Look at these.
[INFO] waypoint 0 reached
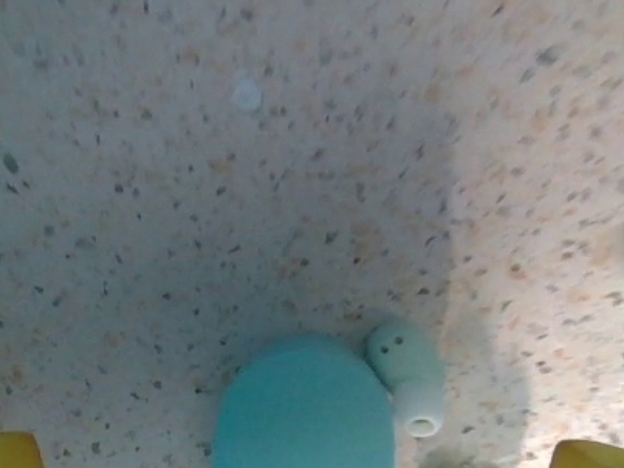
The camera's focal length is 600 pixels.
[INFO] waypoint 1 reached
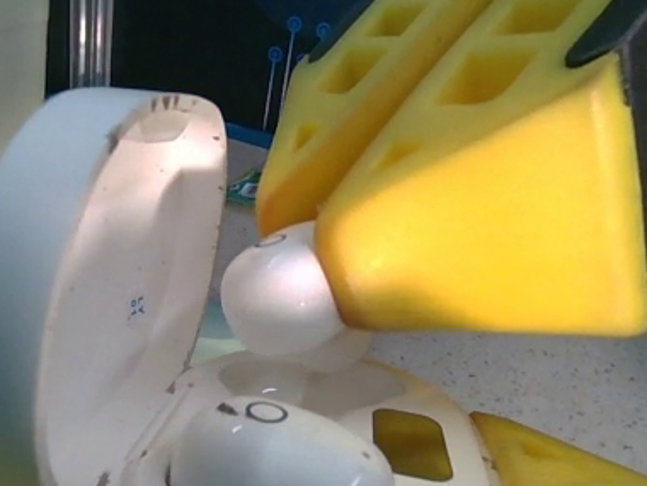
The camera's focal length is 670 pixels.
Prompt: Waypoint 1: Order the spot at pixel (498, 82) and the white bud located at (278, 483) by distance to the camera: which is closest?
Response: the white bud located at (278, 483)

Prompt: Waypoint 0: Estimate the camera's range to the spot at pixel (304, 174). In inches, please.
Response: 5.9 inches

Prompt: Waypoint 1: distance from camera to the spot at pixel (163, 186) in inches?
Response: 3.1 inches

